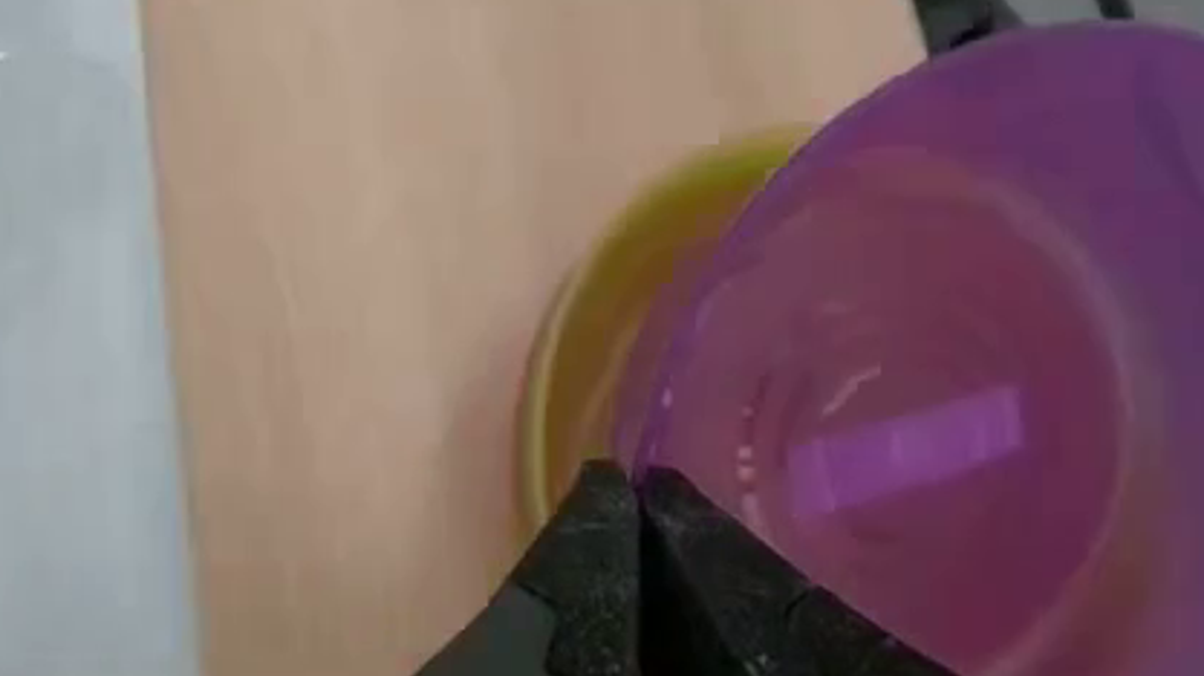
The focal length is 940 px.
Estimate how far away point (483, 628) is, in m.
0.068
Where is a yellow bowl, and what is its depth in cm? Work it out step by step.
Pixel: (691, 200)
Edges: (516, 478), (727, 143)
Apparent size = sqrt((727 - 516)**2 + (478 - 143)**2) = 396 px
Real size ~ 8.9 cm
Distance from the camera = focal length * real size / apparent size = 940 * 8.9 / 396 = 21.1 cm
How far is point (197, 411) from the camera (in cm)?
19.6
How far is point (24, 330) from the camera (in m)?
0.200
